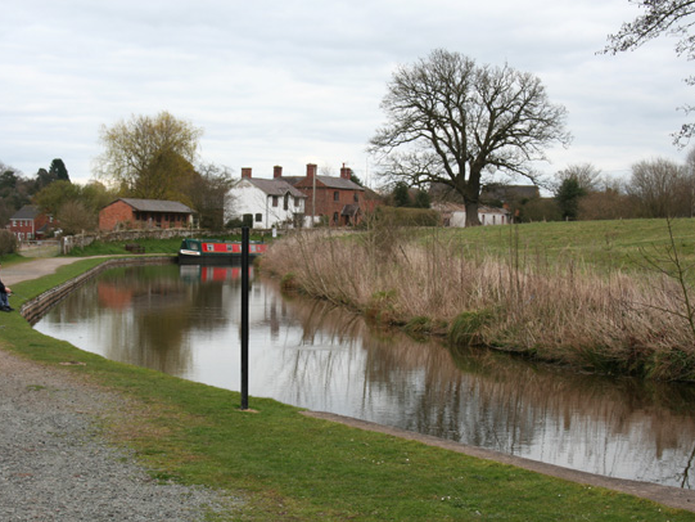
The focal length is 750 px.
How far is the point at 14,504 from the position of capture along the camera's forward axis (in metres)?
4.71

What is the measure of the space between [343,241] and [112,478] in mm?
20790

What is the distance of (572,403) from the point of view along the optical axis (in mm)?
11536

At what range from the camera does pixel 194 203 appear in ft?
245

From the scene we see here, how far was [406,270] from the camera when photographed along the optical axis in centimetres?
2048

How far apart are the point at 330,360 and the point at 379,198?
73.3 feet

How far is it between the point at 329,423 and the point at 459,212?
70652 millimetres

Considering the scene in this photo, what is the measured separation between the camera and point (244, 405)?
836cm

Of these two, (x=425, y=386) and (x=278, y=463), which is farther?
(x=425, y=386)

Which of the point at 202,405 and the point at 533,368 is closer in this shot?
the point at 202,405

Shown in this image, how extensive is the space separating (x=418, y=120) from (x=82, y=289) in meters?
20.3

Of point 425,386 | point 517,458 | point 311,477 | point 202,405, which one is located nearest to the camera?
point 311,477

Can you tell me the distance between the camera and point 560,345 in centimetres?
1419

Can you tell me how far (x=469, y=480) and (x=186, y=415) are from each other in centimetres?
327

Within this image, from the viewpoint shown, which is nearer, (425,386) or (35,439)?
(35,439)

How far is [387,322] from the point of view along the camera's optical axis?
778 inches

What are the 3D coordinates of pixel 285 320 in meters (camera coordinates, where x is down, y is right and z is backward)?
(1.69, -1.75, -21.19)

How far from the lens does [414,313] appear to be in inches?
736

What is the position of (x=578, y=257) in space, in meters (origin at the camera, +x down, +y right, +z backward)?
(-0.08, 5.46, -17.93)

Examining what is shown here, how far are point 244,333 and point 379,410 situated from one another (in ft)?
10.6

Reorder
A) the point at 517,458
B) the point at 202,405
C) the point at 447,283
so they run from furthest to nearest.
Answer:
the point at 447,283, the point at 202,405, the point at 517,458

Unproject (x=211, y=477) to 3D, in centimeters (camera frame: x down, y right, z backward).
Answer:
(161, -101, -555)

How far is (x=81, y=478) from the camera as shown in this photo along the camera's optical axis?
5.36 metres
